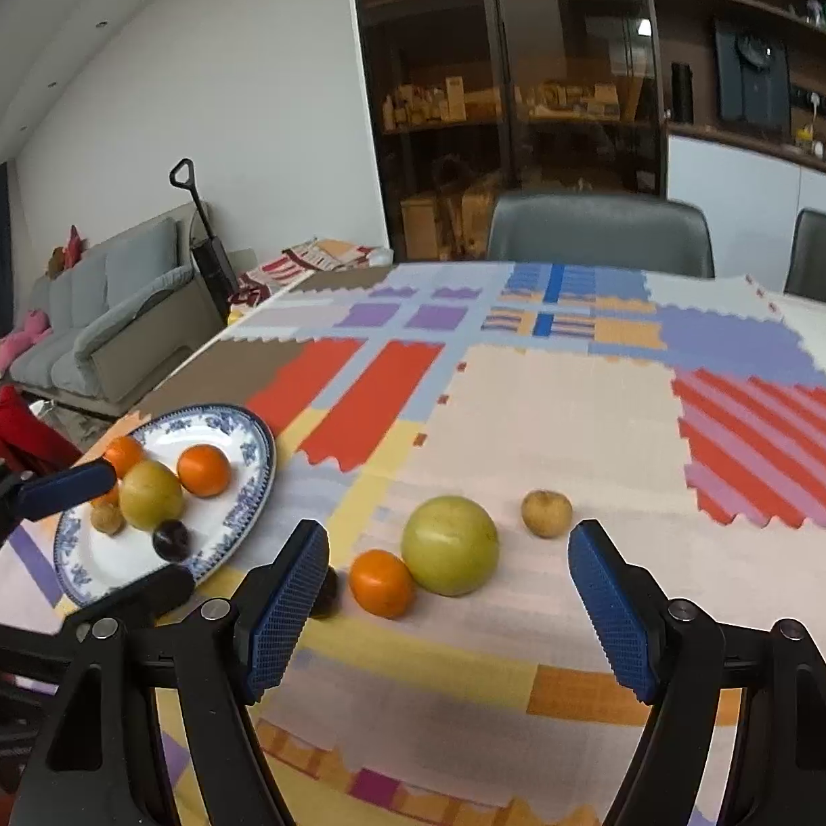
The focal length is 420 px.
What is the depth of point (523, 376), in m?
0.348
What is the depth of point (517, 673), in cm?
16.1
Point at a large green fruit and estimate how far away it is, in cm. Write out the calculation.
Location: (451, 539)
Edge pixels: (401, 546), (498, 546)
Apparent span = 498 - 401 = 97 px
True span ~ 4.5 cm
Depth = focal length * true span / apparent span = 420 * 4.5 / 97 = 19.5 cm
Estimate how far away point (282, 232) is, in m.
1.679
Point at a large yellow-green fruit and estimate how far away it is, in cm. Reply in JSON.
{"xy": [150, 491], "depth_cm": 21.7}
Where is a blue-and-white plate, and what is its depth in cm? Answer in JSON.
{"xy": [229, 521], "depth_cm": 23.5}
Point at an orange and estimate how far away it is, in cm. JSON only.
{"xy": [380, 579], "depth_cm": 17.9}
